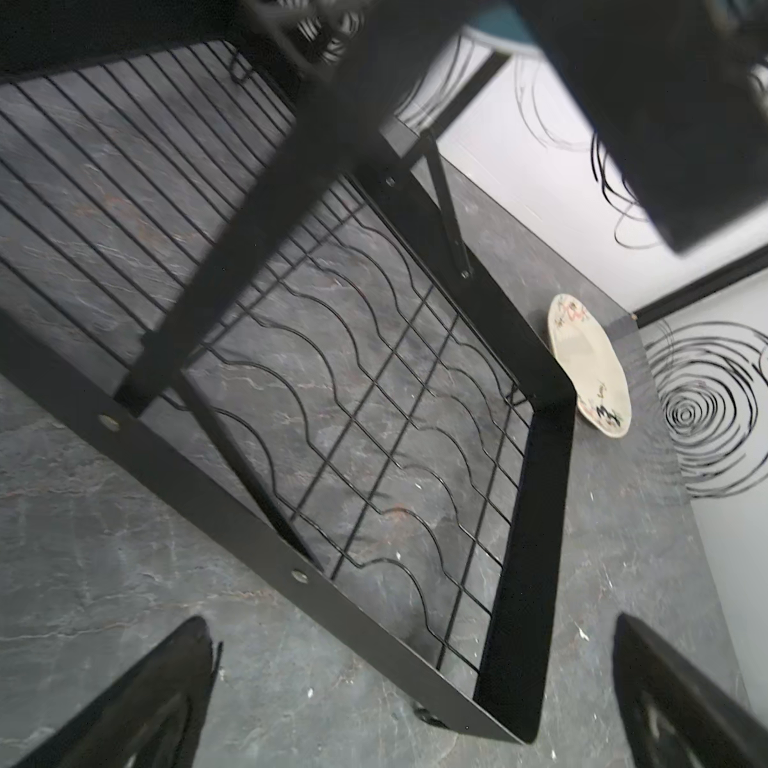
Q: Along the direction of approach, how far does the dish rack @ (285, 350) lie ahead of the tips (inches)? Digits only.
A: 8.3
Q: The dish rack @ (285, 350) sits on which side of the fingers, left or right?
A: left
